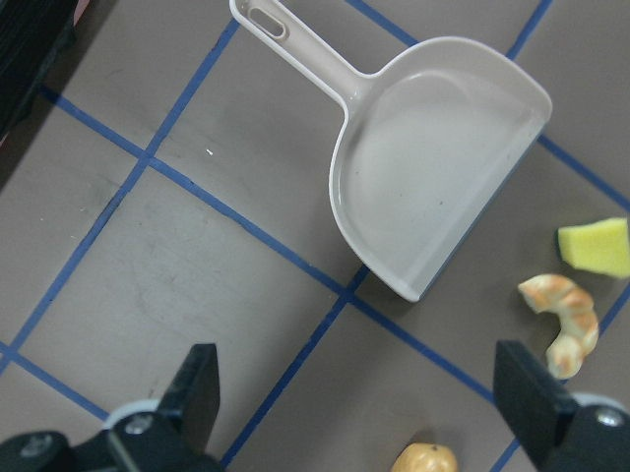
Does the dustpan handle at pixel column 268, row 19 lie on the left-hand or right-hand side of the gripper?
Left.
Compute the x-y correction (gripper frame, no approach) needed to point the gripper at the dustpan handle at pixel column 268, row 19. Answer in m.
0.062 metres to the left, then 0.167 metres up.
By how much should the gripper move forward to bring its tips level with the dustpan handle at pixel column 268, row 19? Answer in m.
~0.259 metres.
